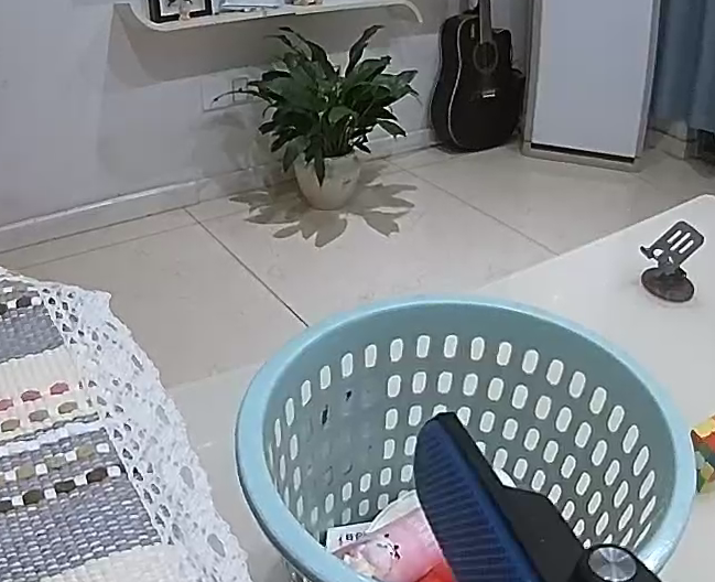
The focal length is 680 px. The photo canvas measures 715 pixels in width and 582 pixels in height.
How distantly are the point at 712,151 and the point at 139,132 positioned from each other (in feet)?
7.424

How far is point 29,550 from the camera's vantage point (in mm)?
202

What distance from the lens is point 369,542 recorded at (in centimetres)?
43.0

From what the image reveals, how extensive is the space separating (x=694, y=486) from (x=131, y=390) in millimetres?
297

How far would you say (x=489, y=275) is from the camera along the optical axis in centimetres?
180.0

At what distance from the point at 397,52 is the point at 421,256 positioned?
855 millimetres

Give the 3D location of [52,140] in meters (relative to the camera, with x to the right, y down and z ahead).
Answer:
(-0.845, -0.424, 1.731)

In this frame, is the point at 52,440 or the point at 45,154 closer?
the point at 52,440

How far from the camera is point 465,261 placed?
1853 mm

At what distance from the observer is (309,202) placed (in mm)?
2081

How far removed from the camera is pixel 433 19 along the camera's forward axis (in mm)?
2321

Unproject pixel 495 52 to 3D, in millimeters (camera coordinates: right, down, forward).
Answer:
(556, -884, 2447)

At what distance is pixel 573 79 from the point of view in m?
2.380

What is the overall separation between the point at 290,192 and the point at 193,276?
56.6 centimetres

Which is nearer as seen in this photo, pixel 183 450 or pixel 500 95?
pixel 183 450

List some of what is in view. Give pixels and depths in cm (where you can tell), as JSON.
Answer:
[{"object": "light blue perforated basket", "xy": [473, 408]}, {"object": "phone stand", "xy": [668, 265], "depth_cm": 97.3}, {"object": "guitar", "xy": [473, 77], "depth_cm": 243.0}, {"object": "plant", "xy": [324, 110], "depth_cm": 179.4}]

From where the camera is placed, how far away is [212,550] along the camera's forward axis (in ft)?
0.773

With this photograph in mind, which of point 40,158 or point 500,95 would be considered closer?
point 40,158
